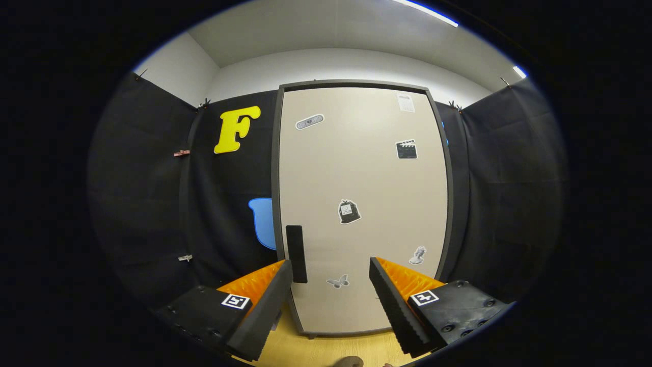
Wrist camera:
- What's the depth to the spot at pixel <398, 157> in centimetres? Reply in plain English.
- Around 30.7 cm.
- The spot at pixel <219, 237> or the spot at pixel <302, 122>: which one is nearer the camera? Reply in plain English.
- Closer: the spot at pixel <302, 122>
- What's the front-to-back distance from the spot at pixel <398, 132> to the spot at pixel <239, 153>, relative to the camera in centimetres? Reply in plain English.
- I'd say 42.4 cm.
